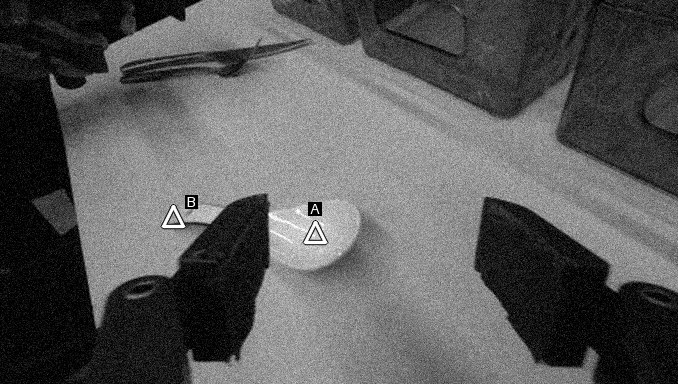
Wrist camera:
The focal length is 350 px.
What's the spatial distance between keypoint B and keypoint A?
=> Around 115 millimetres, point to point.
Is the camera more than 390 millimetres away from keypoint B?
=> nope
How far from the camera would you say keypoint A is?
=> It's 183 millimetres away.
